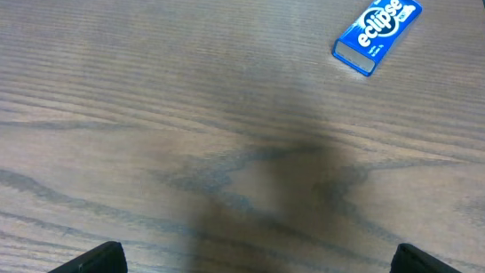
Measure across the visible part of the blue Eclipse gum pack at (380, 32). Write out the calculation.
Physical size ≈ 3.4 cm
Opposite edges: (360, 16), (392, 42)
Apparent size = √((392 - 360)² + (42 - 16)²) = 41 px
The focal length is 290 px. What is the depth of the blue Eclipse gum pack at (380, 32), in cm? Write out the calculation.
Depth = focal length × physical size / apparent size = 290 × 3.4 / 41 = 24.0 cm
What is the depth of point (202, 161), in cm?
21.4
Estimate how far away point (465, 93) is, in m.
0.235
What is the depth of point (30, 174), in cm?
21.0
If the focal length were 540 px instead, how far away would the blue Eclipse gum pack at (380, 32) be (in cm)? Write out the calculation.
Depth = focal length × physical size / apparent size = 540 × 3.4 / 41 = 44.8 cm
